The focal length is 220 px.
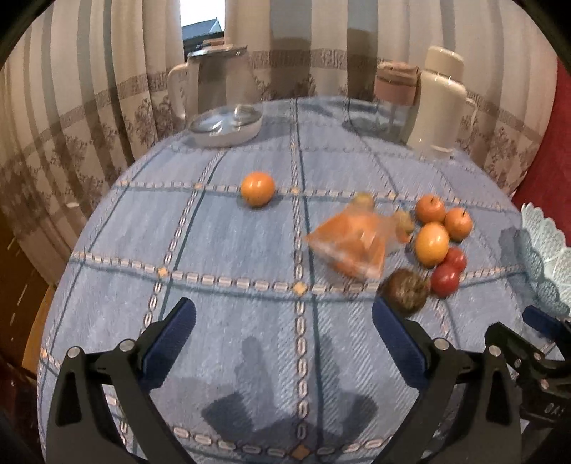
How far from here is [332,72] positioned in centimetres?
40.0

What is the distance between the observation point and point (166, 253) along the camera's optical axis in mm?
194

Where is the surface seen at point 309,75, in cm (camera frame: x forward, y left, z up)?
(46.1, -7.1, 42.0)

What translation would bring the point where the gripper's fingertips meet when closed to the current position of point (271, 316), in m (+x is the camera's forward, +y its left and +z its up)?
(0.029, 0.008, -0.027)

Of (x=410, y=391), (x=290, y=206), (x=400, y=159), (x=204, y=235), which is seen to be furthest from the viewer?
(x=400, y=159)

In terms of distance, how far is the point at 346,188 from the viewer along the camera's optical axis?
270mm

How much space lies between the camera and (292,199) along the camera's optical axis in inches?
10.03

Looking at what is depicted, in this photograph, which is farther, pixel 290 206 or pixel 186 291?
pixel 290 206

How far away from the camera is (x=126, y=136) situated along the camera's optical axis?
1.602 ft

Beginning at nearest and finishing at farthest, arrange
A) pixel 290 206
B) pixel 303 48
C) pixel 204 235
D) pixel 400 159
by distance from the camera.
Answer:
pixel 204 235
pixel 290 206
pixel 400 159
pixel 303 48

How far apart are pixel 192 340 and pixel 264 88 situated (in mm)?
588

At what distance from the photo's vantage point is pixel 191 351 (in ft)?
0.443

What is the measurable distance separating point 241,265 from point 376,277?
11.4 cm

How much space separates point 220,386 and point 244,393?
0.057 feet

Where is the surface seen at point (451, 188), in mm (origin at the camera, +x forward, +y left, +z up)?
(278, -279, 77)

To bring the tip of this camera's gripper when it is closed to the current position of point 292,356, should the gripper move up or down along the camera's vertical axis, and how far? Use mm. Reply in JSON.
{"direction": "down", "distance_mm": 51}

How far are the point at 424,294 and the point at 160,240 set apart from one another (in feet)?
0.836

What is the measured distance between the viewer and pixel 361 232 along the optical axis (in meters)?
0.160

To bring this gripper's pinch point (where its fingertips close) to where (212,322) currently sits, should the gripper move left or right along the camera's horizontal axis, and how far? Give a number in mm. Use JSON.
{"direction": "left", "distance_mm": 54}

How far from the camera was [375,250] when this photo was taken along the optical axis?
0.152 m

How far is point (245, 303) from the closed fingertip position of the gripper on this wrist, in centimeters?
5.0

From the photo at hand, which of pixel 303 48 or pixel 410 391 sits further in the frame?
pixel 303 48

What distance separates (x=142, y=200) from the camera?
24.1 centimetres

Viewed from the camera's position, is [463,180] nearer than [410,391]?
No

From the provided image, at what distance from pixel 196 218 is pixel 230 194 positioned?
53 mm

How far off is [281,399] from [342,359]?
51mm

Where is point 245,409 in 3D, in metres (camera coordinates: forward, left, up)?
(0.108, 0.025, -0.114)
